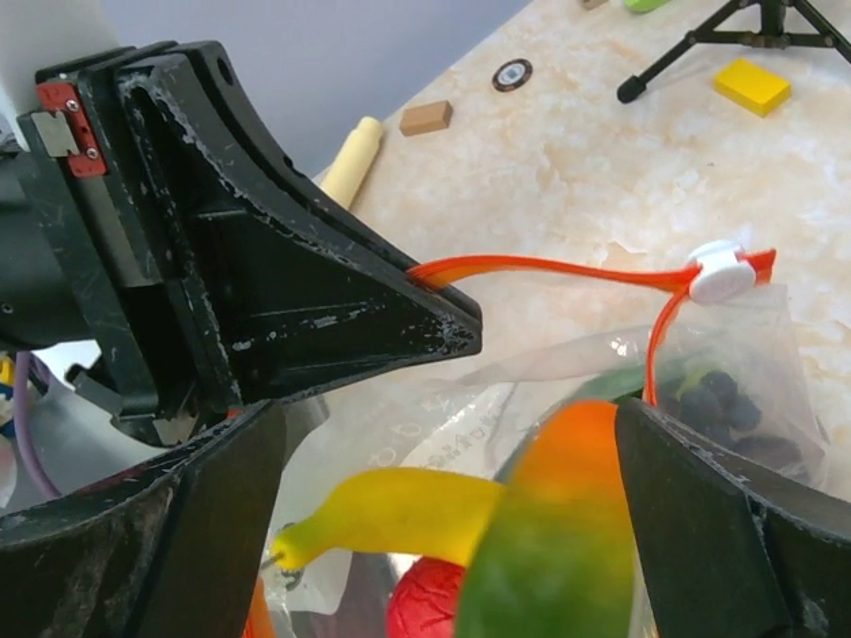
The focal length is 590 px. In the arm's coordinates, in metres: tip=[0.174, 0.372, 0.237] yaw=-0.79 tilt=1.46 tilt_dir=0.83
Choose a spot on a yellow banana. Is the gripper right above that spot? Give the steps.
Yellow banana: pixel (412, 510)
Going straight down, the gripper lands at: (624, 572)
Error right in the image ≈ -0.054 m
Error up in the image ≈ 0.003 m
Image right, in the arm's axes = (cos(yaw), sin(yaw)) = (cos(-0.79), sin(-0.79)) = (0.704, -0.710)
Image up, in the arm's axes = (-sin(yaw), cos(yaw)) = (0.710, 0.704)
Move = error right × image right + error up × image up = -0.054 × (0.704, -0.710) + 0.003 × (0.710, 0.704) = (-0.036, 0.040) m
Target = tip + move = (0.174, 0.372) + (-0.036, 0.040) = (0.138, 0.412) m
Distance to move = √((-0.036)² + 0.040²) = 0.054 m
Lined up (within 0.02 m)? 0.054 ≥ 0.02, so no
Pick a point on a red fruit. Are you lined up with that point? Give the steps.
Red fruit: pixel (424, 599)
Going straight down, the gripper lands at: (624, 572)
Error right in the image ≈ -0.066 m
Error up in the image ≈ -0.023 m
Image right, in the arm's axes = (cos(yaw), sin(yaw)) = (cos(-0.79), sin(-0.79)) = (0.704, -0.710)
Image up, in the arm's axes = (-sin(yaw), cos(yaw)) = (0.710, 0.704)
Move = error right × image right + error up × image up = -0.066 × (0.704, -0.710) + (-0.023) × (0.710, 0.704) = (-0.063, 0.031) m
Target = tip + move = (0.174, 0.372) + (-0.063, 0.031) = (0.111, 0.403) m
Distance to move = √((-0.063)² + 0.031²) = 0.070 m
Lined up (within 0.02 m)? 0.070 ≥ 0.02, so no
